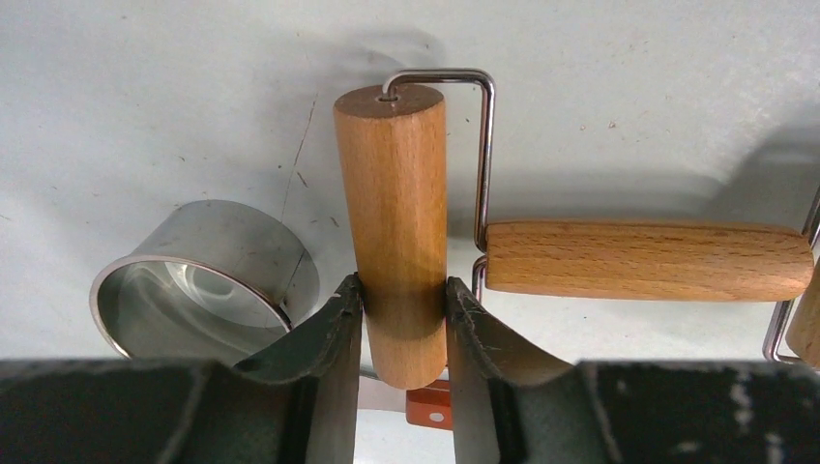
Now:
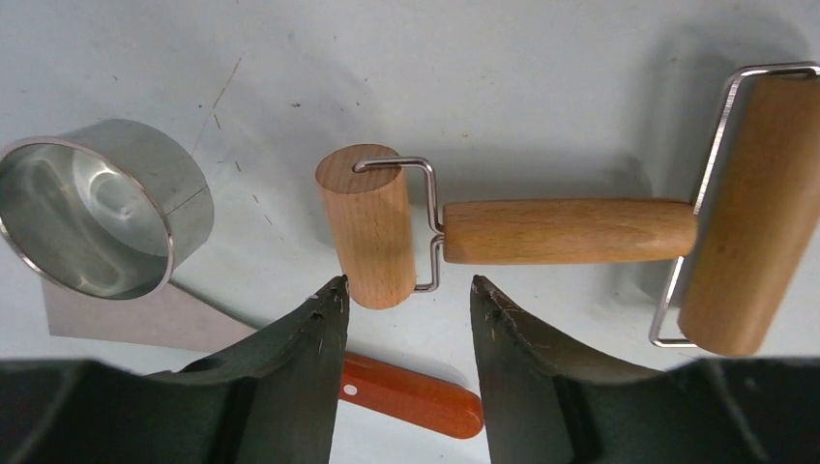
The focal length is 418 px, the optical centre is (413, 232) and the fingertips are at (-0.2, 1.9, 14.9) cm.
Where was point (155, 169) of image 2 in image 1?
[246, 247]
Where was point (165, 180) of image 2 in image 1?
[261, 255]
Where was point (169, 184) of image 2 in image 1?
[266, 258]
